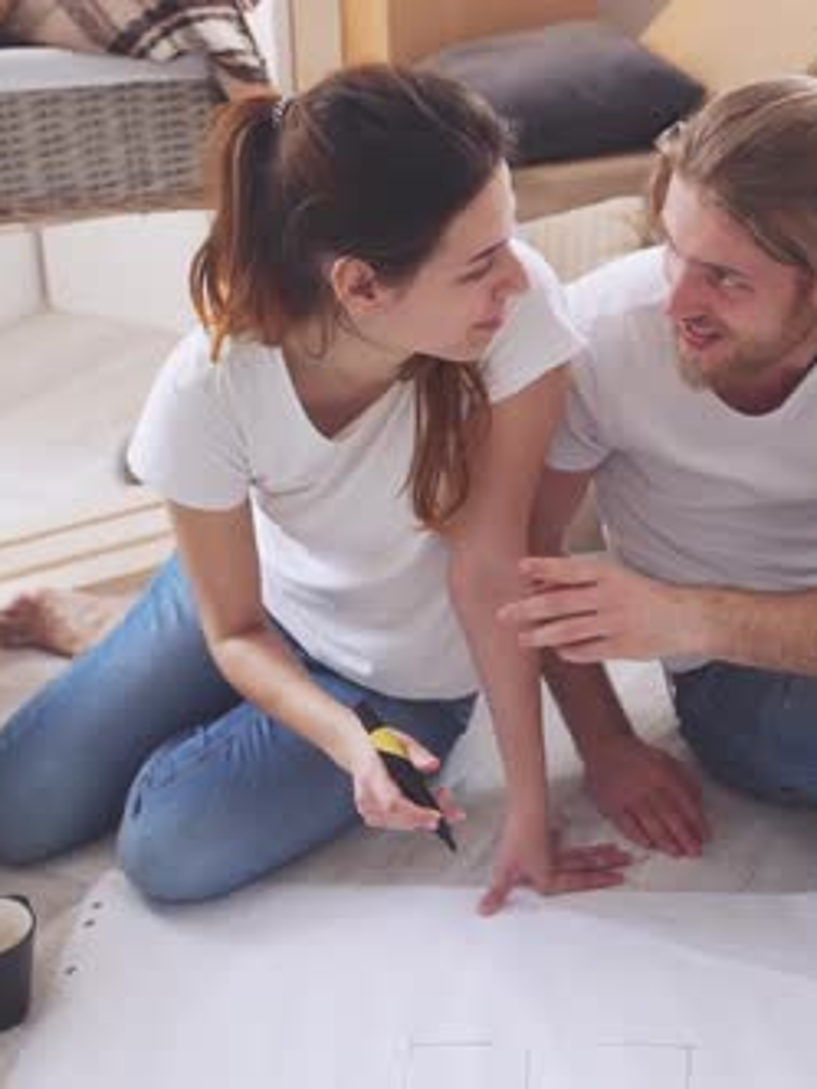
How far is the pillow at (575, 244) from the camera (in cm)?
191.5
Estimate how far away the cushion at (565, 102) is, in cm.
211.3
